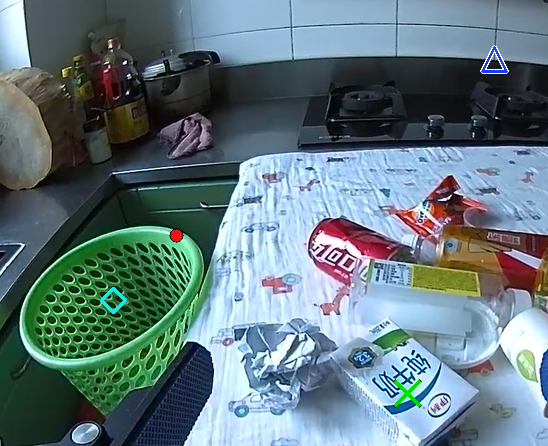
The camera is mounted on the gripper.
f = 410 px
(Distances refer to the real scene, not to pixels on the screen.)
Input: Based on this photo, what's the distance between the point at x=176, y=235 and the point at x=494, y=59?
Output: 112.5 cm
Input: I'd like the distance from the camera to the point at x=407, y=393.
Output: 26.8 cm
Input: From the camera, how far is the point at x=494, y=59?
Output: 109.7 cm
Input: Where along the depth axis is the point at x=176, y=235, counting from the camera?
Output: 56.4 cm
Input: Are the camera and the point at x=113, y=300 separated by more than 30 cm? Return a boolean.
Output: true
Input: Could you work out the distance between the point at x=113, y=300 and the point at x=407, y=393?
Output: 50.3 cm
